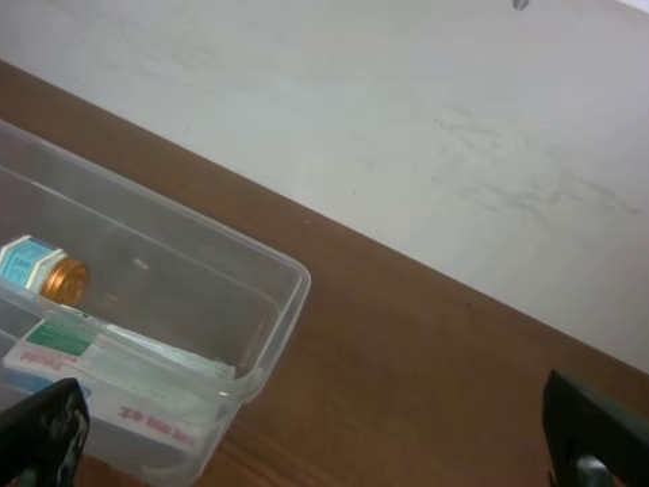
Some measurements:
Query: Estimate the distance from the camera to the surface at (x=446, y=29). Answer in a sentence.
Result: The surface at (x=446, y=29) appears at a camera distance of 0.517 m.
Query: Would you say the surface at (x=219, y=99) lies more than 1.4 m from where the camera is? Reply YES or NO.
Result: NO
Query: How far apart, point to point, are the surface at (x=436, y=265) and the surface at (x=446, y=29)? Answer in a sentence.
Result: The vector from the surface at (x=436, y=265) to the surface at (x=446, y=29) has a length of 0.305 m.
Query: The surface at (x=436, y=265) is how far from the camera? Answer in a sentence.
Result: Along the camera's viewing axis, the surface at (x=436, y=265) is 0.634 m out.
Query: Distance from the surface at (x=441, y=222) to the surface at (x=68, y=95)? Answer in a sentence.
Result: From the surface at (x=68, y=95) to the surface at (x=441, y=222) it is 0.593 m.
